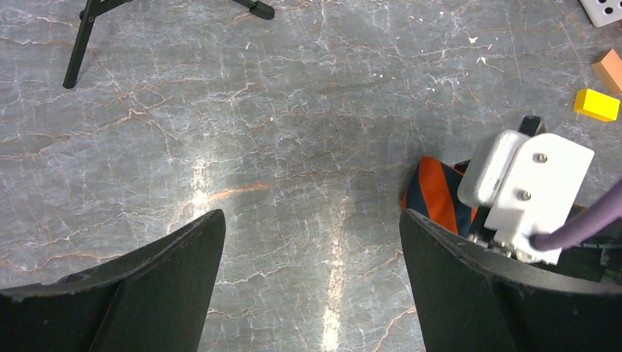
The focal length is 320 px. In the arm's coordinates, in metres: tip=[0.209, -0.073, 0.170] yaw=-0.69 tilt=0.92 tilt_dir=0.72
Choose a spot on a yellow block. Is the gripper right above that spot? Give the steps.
Yellow block: pixel (595, 104)
Where the gripper would land: (280, 199)
Offset right in the picture ≈ 0.365 m
Offset up in the picture ≈ 0.104 m
Picture right, in the arm's axes = (cos(yaw), sin(yaw)) = (cos(-0.69), sin(-0.69)) = (0.771, -0.637)
Picture up, in the arm's axes = (-sin(yaw), cos(yaw)) = (0.637, 0.771)
Move = offset right × picture right + offset up × picture up = 0.365 × (0.771, -0.637) + 0.104 × (0.637, 0.771) = (0.348, -0.152) m
Goal = tip + move = (0.209, -0.073) + (0.348, -0.152) = (0.557, -0.225) m
Distance to move = √(0.348² + (-0.152)²) = 0.380 m
Lined up (within 0.02 m)? 0.380 ≥ 0.02, so no
